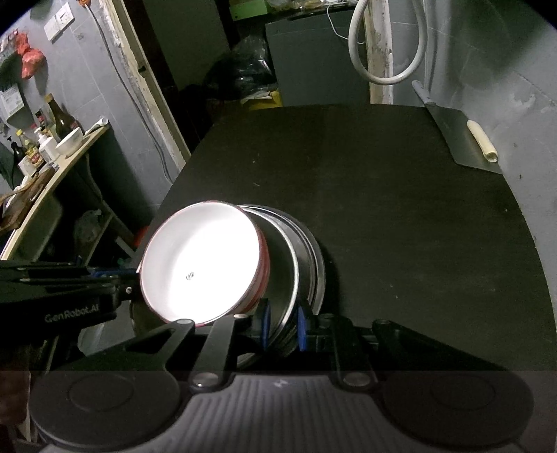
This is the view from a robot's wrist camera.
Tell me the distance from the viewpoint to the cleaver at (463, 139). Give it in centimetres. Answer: 30 centimetres.
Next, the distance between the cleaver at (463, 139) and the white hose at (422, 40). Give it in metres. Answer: 0.30 metres.
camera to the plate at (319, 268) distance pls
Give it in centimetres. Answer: 20 centimetres.
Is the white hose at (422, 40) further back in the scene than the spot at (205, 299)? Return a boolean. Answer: True
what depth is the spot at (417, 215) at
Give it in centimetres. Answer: 25 centimetres.
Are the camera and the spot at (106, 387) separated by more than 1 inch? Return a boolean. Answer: True
